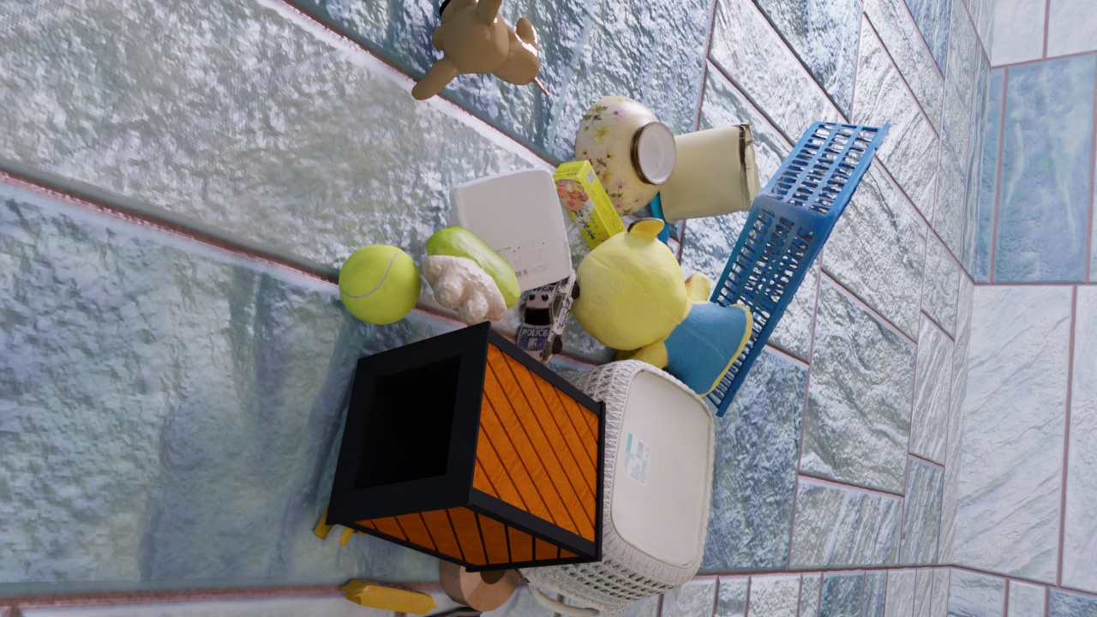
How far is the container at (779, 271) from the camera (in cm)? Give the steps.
Edges: (887, 124), (716, 415)
Physical size ~ 43.4 cm
Size in pixels = sqrt((887 - 716)**2 + (415 - 124)**2) = 338 px
Focal length ~ 790 px
Depth = focal length * physical size / size in pixels = 790 * 43.4 / 338 = 101.4 cm
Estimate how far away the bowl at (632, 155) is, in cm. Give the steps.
Edges: (591, 105), (659, 191)
Physical size ~ 12.6 cm
Size in pixels = sqrt((659 - 591)**2 + (191 - 105)**2) = 110 px
Depth = focal length * physical size / size in pixels = 790 * 12.6 / 110 = 90.5 cm
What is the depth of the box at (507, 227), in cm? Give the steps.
Edges: (498, 174), (527, 291)
Physical size ~ 11.5 cm
Size in pixels = sqrt((527 - 498)**2 + (291 - 174)**2) = 121 px
Depth = focal length * physical size / size in pixels = 790 * 11.5 / 121 = 75.1 cm
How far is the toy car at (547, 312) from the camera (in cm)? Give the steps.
Edges: (572, 270), (546, 364)
Physical size ~ 10.0 cm
Size in pixels = sqrt((572 - 546)**2 + (364 - 270)**2) = 98 px
Depth = focal length * physical size / size in pixels = 790 * 10.0 / 98 = 80.6 cm
